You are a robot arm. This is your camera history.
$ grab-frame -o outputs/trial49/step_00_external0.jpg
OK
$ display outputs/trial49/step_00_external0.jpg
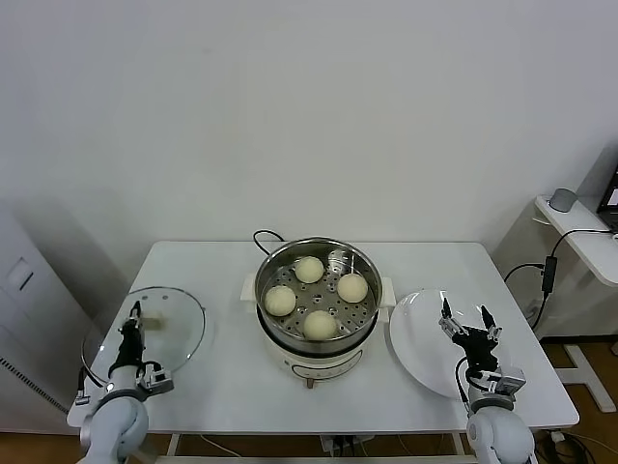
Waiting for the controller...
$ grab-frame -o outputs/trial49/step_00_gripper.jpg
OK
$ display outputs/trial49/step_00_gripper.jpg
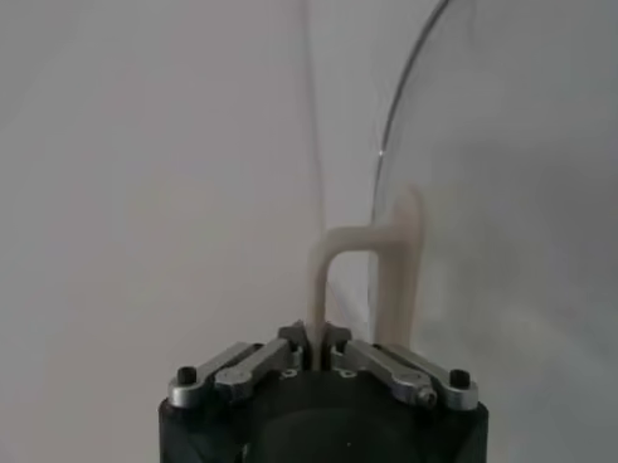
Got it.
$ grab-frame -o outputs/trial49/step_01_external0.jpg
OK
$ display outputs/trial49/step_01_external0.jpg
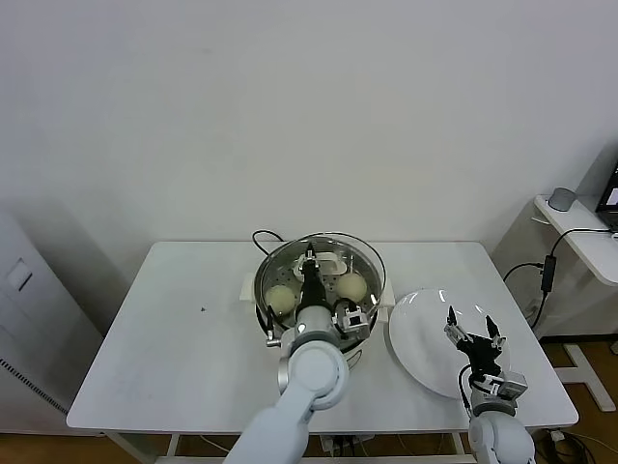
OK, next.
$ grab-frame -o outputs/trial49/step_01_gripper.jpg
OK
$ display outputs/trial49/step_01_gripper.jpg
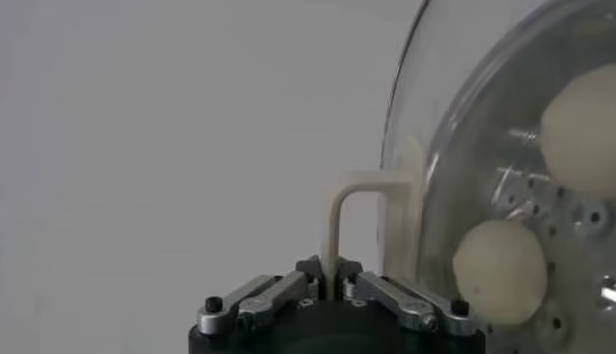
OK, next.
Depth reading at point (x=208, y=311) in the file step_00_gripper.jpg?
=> 22.9 inches.
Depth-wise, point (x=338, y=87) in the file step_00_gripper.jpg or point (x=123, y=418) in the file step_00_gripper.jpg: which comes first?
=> Point (x=338, y=87) in the file step_00_gripper.jpg.
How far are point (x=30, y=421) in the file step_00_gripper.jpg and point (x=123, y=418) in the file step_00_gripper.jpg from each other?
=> 5.1 inches.
